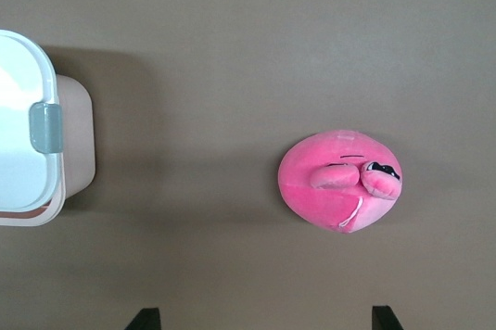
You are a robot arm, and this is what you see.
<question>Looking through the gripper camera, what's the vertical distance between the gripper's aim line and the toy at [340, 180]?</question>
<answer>up 0.031 metres</answer>
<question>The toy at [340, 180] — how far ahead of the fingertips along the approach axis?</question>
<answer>about 0.276 metres</answer>
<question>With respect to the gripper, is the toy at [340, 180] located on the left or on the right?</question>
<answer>right</answer>
